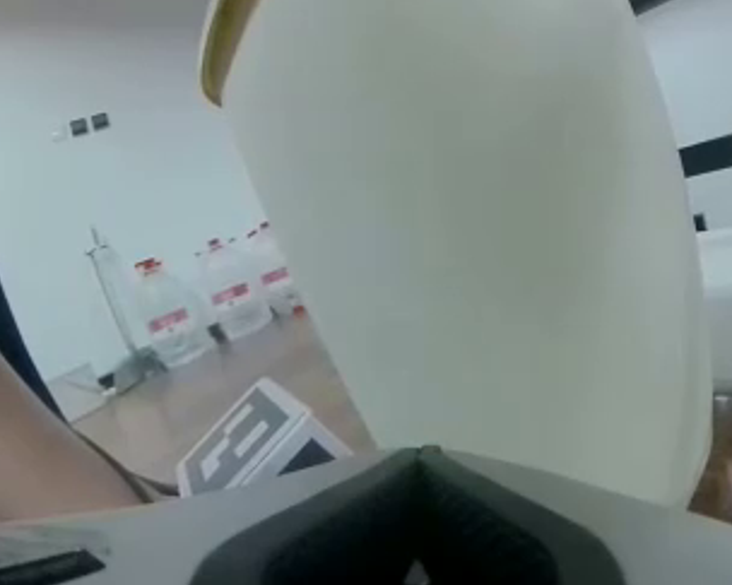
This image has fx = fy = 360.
The distance from the camera to the point at column 249, row 436 is fifteen centimetres.
The real-world distance between the point at column 675, row 107 and the point at column 131, row 78 is approximately five hundred sixty-three centimetres.
The range from the camera to the point at column 670, row 34 is two hundred eighty-nine centimetres.
The camera sees the point at column 131, row 78 at a depth of one hundred ninety-nine centimetres.
The z-distance from the camera to the point at column 128, row 155 is two hundred one centimetres.
The image puts the point at column 191, row 90 at a depth of two hundred seventeen centimetres.
Checking the point at column 246, row 251 against the point at column 675, row 107, the farther from the camera turns out to be the point at column 675, row 107.
